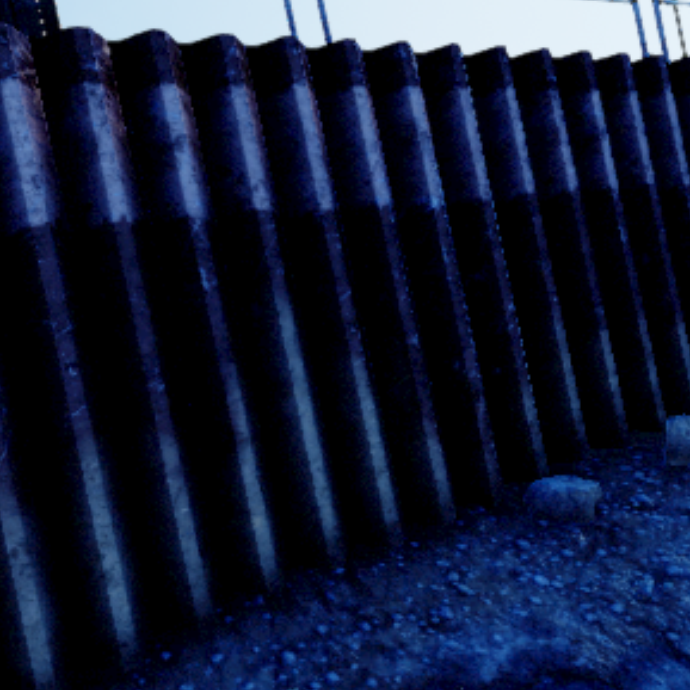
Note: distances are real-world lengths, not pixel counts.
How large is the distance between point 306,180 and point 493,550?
2.89 m

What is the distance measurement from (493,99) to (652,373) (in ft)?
8.97

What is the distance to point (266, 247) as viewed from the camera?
17.2 ft

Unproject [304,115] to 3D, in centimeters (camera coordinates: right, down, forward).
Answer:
(-32, -157, 560)

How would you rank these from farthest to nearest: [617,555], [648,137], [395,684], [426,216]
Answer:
1. [648,137]
2. [426,216]
3. [617,555]
4. [395,684]

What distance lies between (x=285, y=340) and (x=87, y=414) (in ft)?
4.73

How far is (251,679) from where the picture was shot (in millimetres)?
4092

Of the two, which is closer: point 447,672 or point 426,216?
point 447,672

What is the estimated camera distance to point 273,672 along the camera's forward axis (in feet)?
13.6

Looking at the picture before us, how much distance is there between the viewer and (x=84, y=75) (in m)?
4.79

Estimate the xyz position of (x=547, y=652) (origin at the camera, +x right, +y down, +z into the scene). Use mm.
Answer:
(1142, 1773, 4322)

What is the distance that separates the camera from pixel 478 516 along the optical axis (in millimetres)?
5690

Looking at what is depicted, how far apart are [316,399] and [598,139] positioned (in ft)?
12.2

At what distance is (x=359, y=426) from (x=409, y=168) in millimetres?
2070

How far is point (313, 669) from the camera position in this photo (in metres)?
4.16

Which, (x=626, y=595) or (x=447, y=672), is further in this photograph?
(x=626, y=595)

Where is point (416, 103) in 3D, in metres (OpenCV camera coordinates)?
(0.50, -1.79, 6.17)

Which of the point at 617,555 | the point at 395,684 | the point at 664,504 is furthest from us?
the point at 664,504

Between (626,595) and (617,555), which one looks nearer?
(626,595)

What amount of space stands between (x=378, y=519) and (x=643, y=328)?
127 inches

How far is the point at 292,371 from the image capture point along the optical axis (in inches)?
203

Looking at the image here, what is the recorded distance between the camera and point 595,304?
22.4 ft

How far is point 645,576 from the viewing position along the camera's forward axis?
4884mm
